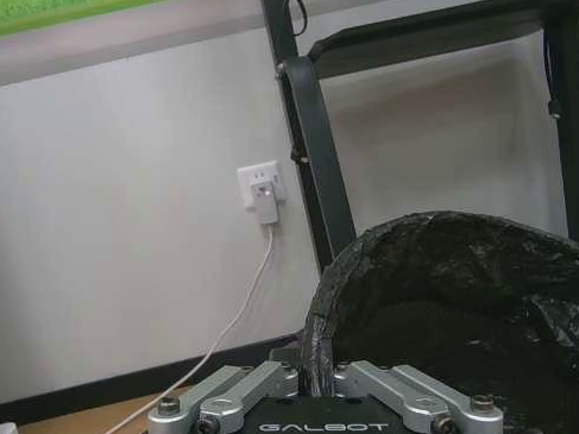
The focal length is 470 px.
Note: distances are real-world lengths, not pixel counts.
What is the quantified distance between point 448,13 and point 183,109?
512mm

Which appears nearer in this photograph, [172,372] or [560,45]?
[560,45]

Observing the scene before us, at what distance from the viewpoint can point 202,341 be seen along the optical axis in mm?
992

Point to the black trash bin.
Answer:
(473, 315)

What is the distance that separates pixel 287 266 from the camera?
0.990 metres

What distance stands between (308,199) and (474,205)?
401 mm

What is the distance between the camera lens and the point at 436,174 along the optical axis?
99.5cm

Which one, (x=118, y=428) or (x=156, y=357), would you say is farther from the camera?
(x=156, y=357)

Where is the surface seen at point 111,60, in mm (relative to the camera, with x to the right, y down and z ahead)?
(-342, -300, 911)

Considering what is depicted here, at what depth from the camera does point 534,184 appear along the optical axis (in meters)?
1.018

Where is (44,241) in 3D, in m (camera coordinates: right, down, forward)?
(-0.497, 0.051, 0.939)

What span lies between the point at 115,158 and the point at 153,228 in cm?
15.7

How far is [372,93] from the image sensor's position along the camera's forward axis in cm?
96.3

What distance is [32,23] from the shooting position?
890 millimetres

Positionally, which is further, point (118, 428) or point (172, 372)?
point (172, 372)

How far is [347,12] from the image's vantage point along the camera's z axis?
0.943 meters

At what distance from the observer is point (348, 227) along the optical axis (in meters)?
0.683

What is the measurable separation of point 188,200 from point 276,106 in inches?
10.18
